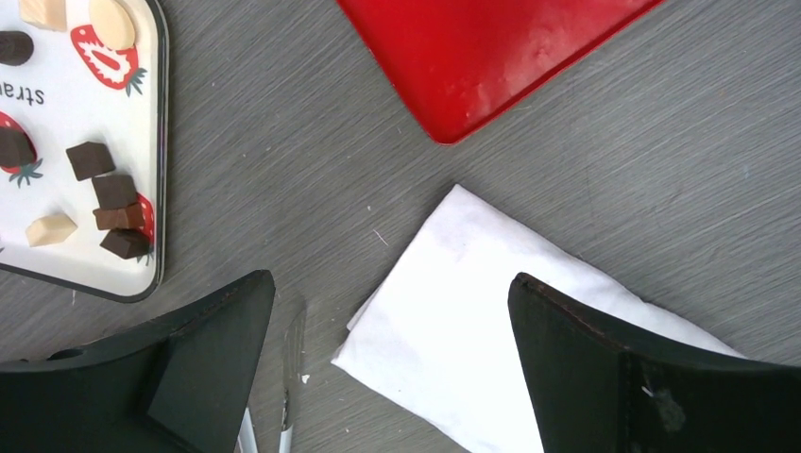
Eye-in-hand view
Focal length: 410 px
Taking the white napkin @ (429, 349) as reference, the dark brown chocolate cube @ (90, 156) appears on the left side in the photo.
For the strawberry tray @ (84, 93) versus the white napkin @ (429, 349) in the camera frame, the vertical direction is up.
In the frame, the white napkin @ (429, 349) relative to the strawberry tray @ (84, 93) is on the right.
